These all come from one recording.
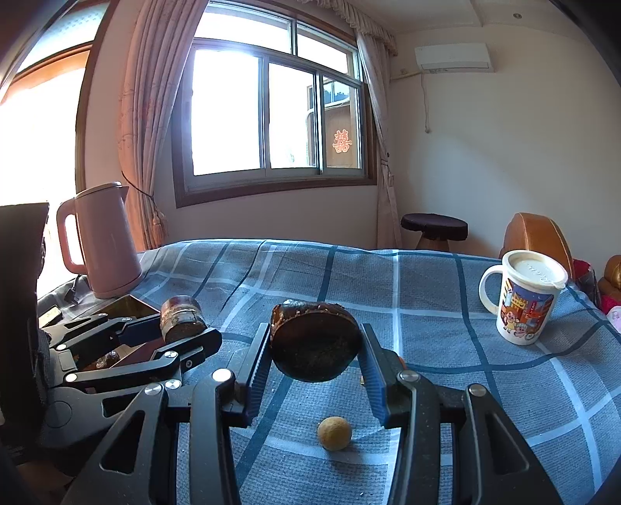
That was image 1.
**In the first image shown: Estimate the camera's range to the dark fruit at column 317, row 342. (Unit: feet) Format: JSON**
{"value_ft": 0.3}

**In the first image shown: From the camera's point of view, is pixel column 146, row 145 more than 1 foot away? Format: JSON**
{"value": true}

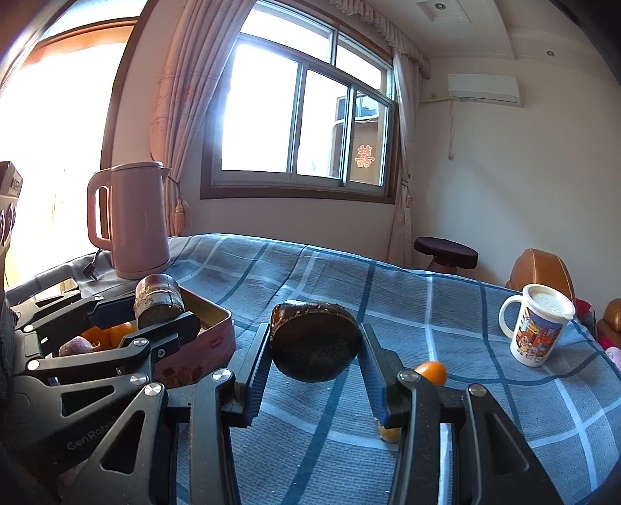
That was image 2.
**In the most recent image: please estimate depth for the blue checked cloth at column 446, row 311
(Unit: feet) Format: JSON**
{"value_ft": 1.1}

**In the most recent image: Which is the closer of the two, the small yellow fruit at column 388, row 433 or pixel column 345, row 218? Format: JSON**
{"value": "small yellow fruit at column 388, row 433"}

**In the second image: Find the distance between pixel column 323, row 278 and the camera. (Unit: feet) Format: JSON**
{"value_ft": 1.3}

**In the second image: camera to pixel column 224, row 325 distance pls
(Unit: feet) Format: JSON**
{"value_ft": 0.7}

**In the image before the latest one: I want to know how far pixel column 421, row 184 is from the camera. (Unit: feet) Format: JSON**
{"value_ft": 7.1}

